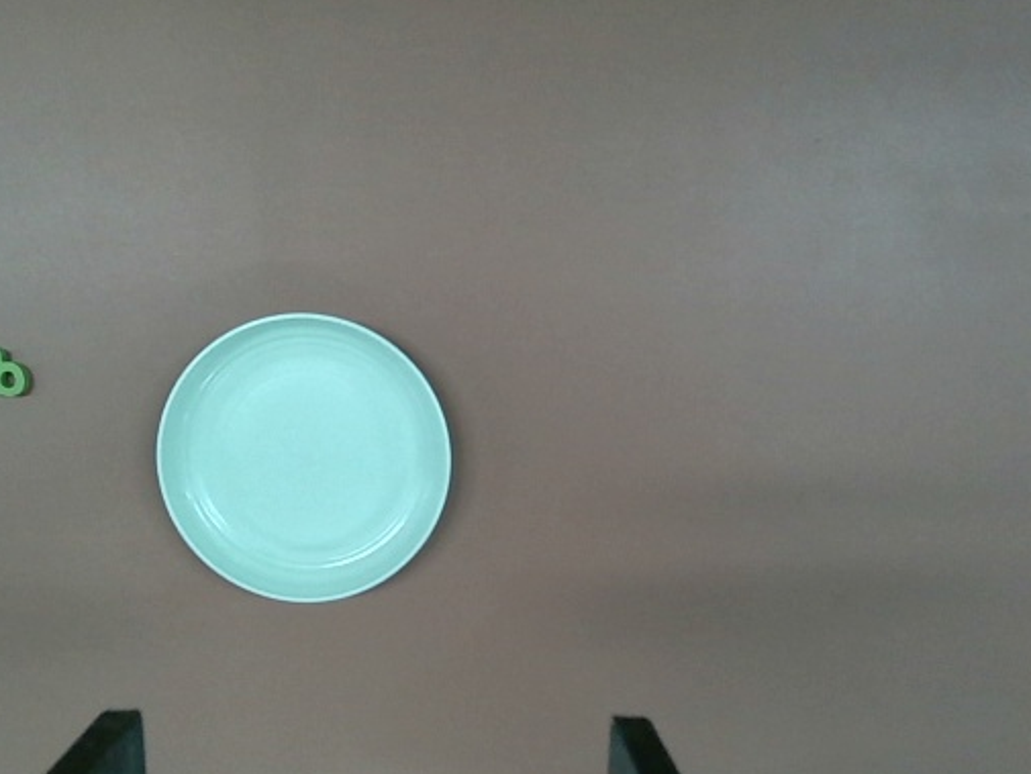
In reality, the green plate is 0.200 meters wide.
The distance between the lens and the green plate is 0.555 meters.
